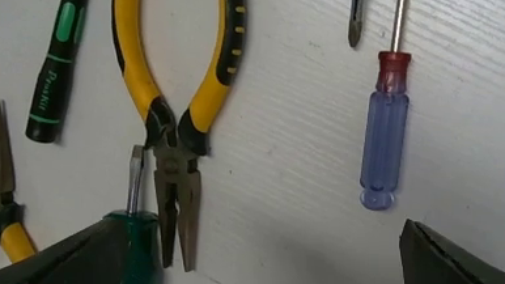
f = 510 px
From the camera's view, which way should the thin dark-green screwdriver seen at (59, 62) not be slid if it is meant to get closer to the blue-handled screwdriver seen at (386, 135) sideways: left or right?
left
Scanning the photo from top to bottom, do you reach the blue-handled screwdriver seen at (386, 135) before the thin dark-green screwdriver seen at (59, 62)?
no
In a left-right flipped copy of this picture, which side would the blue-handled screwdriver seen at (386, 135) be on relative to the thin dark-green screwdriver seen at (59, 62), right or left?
left
